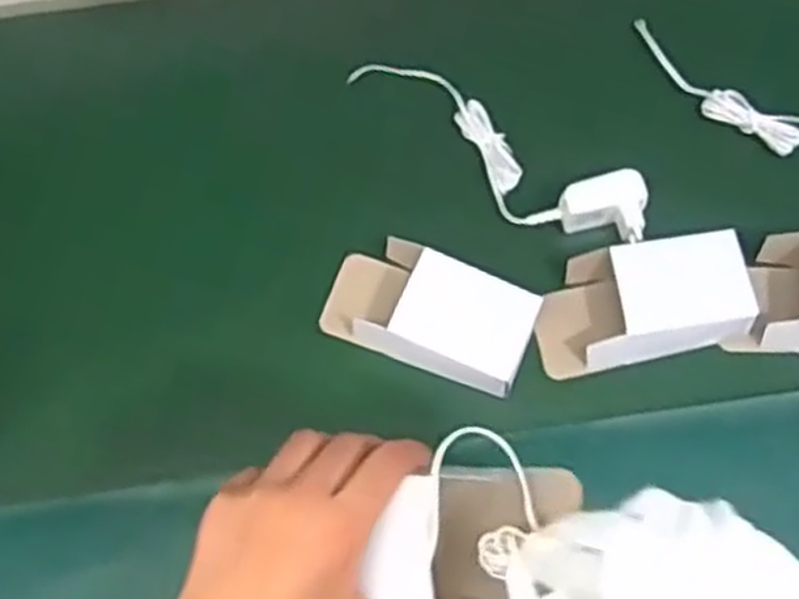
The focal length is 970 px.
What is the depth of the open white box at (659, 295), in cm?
67.0
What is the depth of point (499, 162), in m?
0.700
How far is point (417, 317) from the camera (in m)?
0.654
